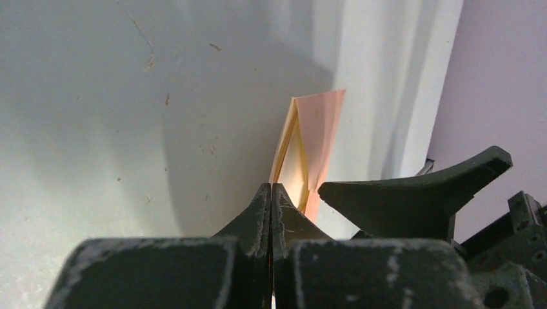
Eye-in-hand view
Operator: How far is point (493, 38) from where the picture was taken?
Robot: The camera is 53.4 cm from point (493, 38).
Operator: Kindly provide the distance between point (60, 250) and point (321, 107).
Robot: Somewhere around 15.2 cm.
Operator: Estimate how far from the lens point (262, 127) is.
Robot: Its depth is about 18.6 cm.
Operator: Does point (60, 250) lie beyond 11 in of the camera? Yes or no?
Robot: No
